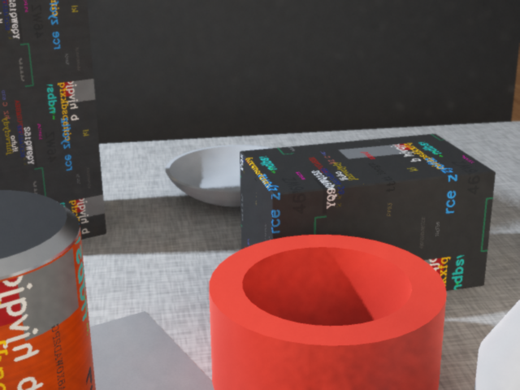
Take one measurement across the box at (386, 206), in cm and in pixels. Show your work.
Real span ≈ 14.2 cm
Endpoints: (240, 191), (490, 217)
Apparent span = √((490 - 240)² + (217 - 191)²) = 251 px
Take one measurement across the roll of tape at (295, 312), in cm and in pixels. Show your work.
Real span ≈ 10.1 cm
Endpoints: (210, 312), (444, 312)
Apparent span = 444 - 210 = 234 px
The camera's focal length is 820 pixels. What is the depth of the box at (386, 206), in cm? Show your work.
Distance = focal length × real span / apparent span = 820 × 14.2 / 251 = 46.4 cm
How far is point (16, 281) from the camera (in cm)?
25.4
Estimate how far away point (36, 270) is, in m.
0.259
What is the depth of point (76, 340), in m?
0.283
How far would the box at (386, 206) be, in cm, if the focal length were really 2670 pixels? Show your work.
Distance = focal length × real span / apparent span = 2670 × 14.2 / 251 = 151.1 cm
